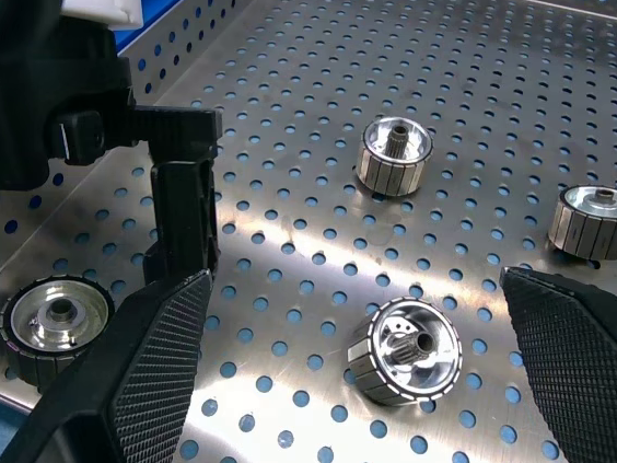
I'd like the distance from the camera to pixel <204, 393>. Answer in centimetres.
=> 16.9
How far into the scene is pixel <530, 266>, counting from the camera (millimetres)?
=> 218
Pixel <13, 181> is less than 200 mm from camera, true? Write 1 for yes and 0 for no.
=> 1
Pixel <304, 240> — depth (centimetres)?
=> 21.7
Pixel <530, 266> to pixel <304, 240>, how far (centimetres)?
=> 11.4
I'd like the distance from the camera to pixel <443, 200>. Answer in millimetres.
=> 239
